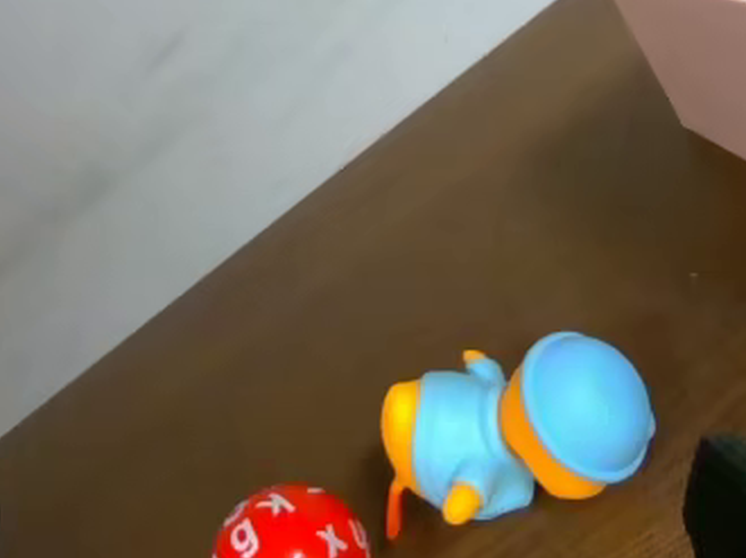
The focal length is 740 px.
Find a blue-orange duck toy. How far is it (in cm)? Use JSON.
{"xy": [487, 432], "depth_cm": 27.7}
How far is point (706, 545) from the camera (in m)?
0.09
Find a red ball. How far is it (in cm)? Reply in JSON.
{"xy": [290, 550], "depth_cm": 26.6}
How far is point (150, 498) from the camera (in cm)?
45.7
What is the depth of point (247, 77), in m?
0.60
